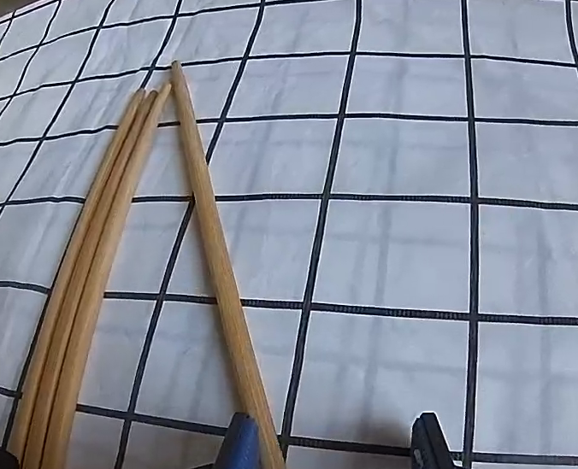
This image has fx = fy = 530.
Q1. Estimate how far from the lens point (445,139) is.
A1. 176 mm

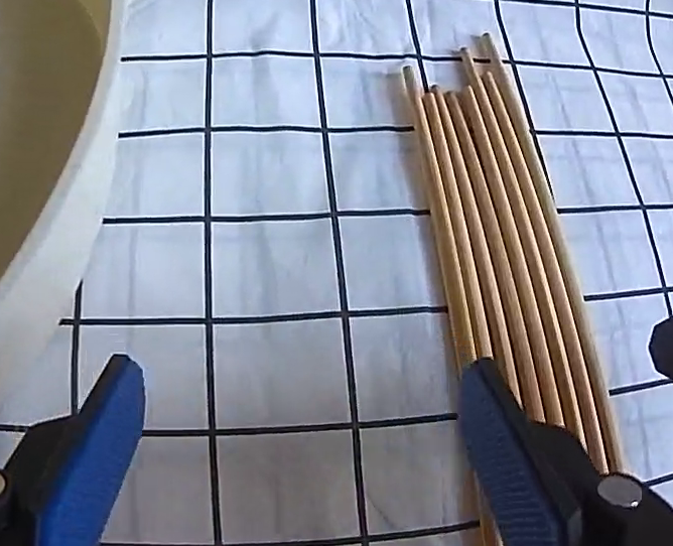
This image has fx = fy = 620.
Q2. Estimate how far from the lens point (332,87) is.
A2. 256 mm

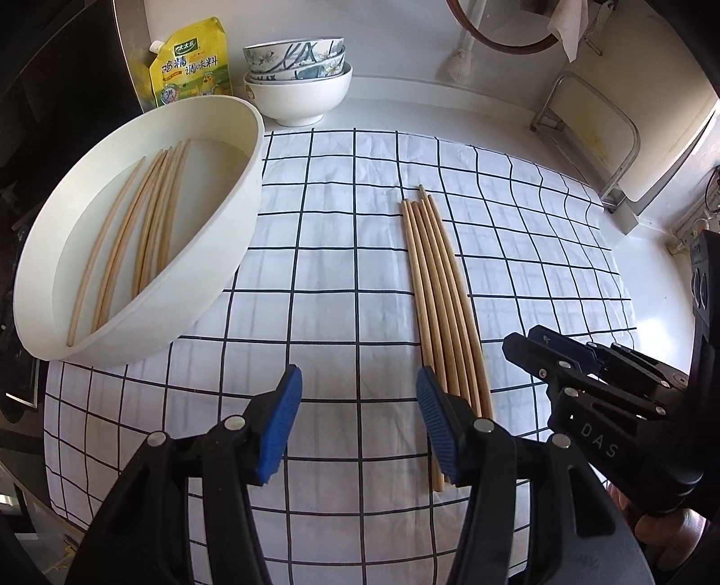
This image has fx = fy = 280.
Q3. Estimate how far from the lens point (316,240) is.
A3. 222 mm

